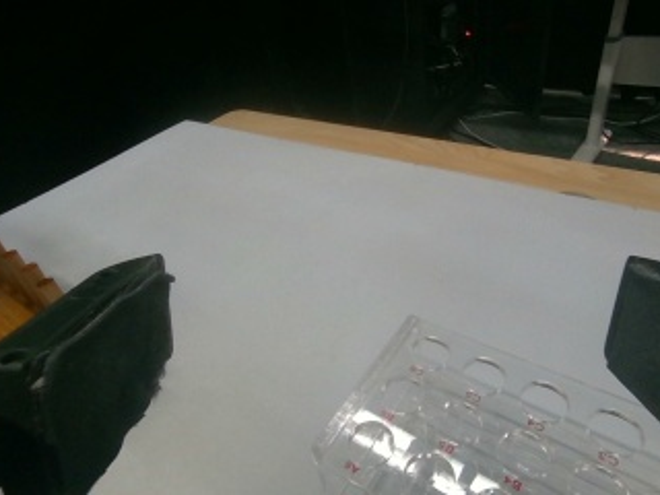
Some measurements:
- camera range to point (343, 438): 0.168m.
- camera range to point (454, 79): 1.876m.
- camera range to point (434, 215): 0.394m.
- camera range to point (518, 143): 1.725m.
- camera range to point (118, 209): 0.496m.
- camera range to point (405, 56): 1.483m.
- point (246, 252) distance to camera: 0.397m.
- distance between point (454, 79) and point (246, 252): 1.750m.
